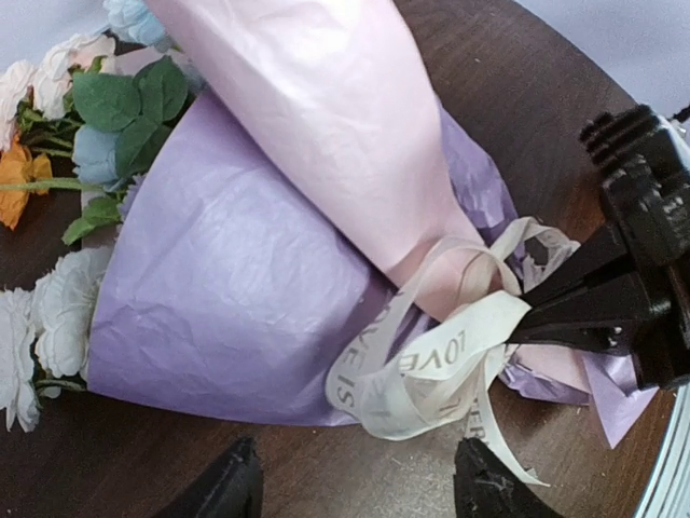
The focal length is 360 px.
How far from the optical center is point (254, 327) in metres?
0.12

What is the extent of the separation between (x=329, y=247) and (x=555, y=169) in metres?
0.28

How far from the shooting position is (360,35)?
3.57 inches

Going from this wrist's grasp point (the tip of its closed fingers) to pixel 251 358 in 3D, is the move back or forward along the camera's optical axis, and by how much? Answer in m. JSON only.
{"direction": "forward", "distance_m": 0.030}

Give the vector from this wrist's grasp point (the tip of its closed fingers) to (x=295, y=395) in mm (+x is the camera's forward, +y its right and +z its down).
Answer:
(43, -24, -4)

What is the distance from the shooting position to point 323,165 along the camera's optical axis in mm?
110

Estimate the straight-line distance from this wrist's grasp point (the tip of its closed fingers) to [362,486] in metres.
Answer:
0.12

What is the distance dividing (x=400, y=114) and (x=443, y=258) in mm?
71

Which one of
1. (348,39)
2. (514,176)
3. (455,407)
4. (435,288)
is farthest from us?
(514,176)

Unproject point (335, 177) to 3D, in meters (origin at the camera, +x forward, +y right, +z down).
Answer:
(0.113, -0.006, -0.030)

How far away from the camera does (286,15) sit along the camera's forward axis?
0.258ft

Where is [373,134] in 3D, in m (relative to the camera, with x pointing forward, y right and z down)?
(0.110, 0.006, -0.043)

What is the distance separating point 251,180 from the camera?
4.53 inches

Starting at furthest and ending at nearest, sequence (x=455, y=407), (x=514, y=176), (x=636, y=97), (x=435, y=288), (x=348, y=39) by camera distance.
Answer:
(x=636, y=97)
(x=514, y=176)
(x=435, y=288)
(x=455, y=407)
(x=348, y=39)

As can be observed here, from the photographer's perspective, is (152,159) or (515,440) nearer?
(152,159)

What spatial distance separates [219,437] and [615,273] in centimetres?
22.2

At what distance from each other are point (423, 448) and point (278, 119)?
0.644 feet

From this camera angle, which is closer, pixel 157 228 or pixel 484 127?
pixel 157 228

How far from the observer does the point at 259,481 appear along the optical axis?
0.302 ft

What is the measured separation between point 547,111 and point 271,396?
0.39 metres

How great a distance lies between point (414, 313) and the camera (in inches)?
6.45

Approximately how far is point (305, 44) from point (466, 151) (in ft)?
0.42

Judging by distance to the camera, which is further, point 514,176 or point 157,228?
point 514,176

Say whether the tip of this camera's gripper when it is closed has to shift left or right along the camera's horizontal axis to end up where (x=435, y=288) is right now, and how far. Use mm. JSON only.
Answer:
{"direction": "right", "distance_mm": 36}

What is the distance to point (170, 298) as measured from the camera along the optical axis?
108 mm

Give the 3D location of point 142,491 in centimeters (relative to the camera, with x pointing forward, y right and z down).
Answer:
(16.0, -12.4, 12.9)

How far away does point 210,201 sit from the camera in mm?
109
